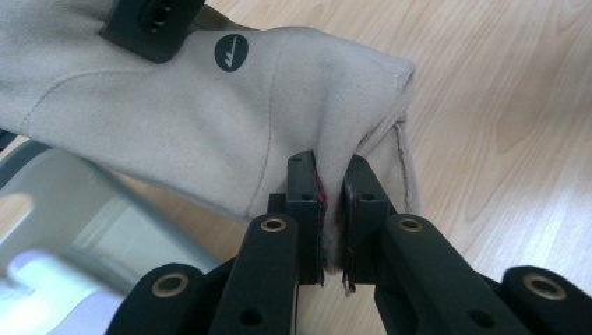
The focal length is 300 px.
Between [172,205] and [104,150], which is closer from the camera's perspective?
[104,150]

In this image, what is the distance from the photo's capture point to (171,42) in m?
0.108

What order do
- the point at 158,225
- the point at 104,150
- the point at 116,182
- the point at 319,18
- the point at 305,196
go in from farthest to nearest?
the point at 319,18, the point at 116,182, the point at 158,225, the point at 104,150, the point at 305,196

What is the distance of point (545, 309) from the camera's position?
0.049 metres

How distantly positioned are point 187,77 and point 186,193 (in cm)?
4.8

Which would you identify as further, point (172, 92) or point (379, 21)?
point (379, 21)

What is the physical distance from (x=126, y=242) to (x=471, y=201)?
275 millimetres

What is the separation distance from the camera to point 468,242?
0.650 feet

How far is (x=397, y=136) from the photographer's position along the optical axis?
0.385ft

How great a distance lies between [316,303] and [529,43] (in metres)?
0.271

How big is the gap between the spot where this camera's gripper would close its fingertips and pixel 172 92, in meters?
0.072

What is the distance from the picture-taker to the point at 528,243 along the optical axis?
18.9cm

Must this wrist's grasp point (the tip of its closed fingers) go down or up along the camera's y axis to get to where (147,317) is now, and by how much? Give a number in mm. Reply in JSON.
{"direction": "down", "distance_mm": 17}

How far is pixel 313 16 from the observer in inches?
13.21

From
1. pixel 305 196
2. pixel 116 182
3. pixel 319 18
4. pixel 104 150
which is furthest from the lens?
pixel 319 18

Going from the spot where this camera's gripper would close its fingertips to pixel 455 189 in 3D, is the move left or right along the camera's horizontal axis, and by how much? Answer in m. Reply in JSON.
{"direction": "right", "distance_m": 0.104}

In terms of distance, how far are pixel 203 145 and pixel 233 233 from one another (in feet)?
0.461

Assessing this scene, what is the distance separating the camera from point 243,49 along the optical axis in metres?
0.120

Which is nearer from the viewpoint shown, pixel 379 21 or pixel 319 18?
pixel 379 21

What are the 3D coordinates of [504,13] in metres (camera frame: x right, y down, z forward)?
(0.188, -0.140, 0.271)

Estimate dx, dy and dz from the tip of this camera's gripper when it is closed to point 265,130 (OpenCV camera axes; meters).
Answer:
(-0.021, -0.022, 0.004)

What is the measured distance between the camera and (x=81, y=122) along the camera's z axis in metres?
0.116

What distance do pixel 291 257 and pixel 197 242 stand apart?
0.208m

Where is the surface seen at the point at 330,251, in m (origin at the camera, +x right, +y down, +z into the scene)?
(0.010, 0.025, 0.092)

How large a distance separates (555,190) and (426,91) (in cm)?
11.6

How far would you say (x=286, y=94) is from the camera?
11.3 centimetres

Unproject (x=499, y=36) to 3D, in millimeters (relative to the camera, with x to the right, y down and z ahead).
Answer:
(177, -114, 262)
